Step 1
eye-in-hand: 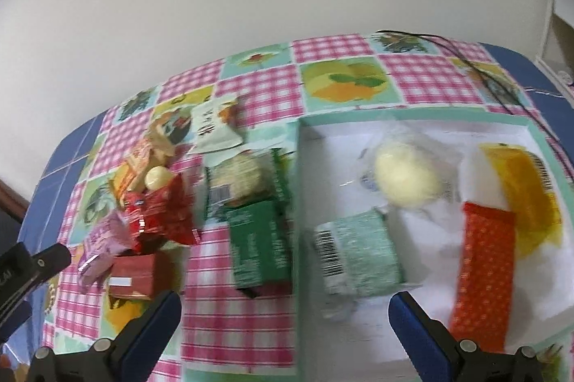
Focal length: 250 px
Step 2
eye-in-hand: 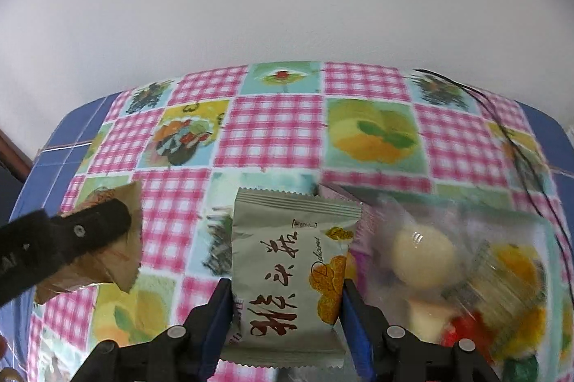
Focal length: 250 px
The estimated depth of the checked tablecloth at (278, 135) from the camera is 0.280 m.
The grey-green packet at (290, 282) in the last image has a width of 0.049 m.
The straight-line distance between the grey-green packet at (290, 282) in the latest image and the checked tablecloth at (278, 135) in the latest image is 0.213 m.
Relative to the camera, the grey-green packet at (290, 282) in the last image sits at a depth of 0.105 m.
